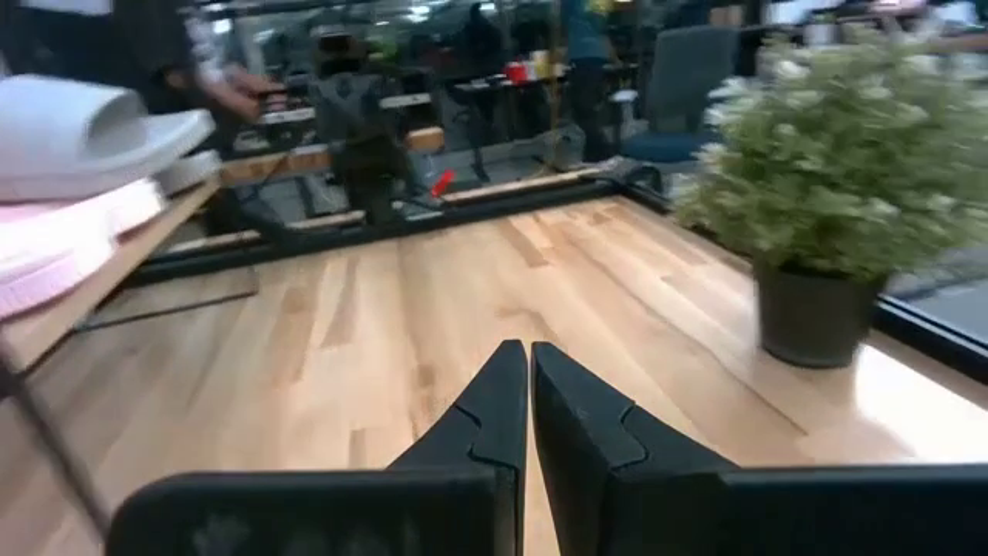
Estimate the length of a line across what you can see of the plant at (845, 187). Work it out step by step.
Real size ~ 13.7 cm
Edge pixels: (751, 85), (918, 267)
Size in pixels = sqrt((918 - 751)**2 + (267 - 85)**2) = 247 px
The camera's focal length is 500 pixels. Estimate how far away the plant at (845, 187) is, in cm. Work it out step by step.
Distance from the camera = focal length * real size / size in pixels = 500 * 13.7 / 247 = 27.7 cm
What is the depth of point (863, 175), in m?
0.26
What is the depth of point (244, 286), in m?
0.64
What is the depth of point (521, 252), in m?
0.62
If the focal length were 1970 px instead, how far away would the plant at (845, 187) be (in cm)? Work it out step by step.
Distance from the camera = focal length * real size / size in pixels = 1970 * 13.7 / 247 = 109.3 cm
